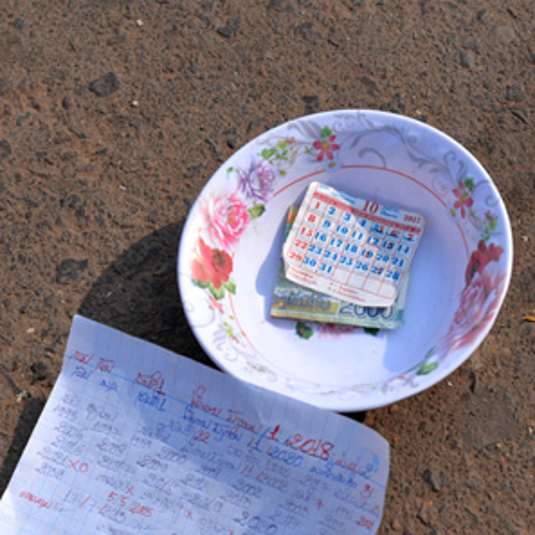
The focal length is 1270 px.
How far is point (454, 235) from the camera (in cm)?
72.7
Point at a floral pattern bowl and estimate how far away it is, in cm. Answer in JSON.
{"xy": [375, 175], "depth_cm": 74.2}
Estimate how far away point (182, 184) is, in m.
0.793
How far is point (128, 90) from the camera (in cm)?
81.8
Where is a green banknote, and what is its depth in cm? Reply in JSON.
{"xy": [330, 305], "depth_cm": 72.8}
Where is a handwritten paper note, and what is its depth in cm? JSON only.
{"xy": [199, 498], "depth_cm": 71.8}
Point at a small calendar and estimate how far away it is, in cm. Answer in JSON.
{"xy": [352, 247], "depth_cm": 74.1}
